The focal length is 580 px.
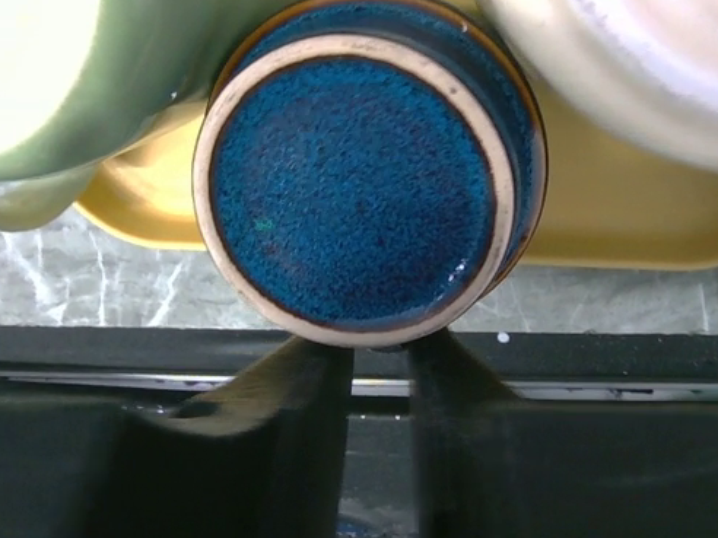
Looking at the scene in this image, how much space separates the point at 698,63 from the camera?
2.54 inches

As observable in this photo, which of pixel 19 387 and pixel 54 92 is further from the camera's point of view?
pixel 19 387

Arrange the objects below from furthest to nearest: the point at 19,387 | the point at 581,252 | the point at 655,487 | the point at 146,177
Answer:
the point at 19,387 → the point at 146,177 → the point at 581,252 → the point at 655,487

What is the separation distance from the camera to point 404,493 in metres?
0.232

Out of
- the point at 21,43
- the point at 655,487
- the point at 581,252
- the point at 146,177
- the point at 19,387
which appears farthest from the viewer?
the point at 19,387

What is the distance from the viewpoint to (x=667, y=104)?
68mm

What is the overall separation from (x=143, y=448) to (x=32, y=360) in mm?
245

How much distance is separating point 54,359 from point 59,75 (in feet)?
0.645

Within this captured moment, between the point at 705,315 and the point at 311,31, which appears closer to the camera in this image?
the point at 311,31

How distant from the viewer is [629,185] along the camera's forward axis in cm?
15.6

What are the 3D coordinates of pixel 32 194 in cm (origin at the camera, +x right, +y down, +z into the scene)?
(-8.3, -1.9, 15.0)

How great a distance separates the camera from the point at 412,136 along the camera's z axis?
8.2 cm

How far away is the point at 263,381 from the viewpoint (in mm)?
90

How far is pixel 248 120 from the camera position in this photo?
85mm

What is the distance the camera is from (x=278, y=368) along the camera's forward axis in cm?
9.5

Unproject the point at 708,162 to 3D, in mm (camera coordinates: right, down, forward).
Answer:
(46, -14, 71)

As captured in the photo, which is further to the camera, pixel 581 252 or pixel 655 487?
pixel 581 252

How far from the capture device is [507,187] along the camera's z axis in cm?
8.3

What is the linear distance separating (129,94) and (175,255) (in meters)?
0.127

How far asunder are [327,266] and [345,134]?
21 millimetres

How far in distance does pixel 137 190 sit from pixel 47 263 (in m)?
0.056

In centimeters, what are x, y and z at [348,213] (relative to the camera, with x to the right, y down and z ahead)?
(-0.2, -0.9, 8.9)
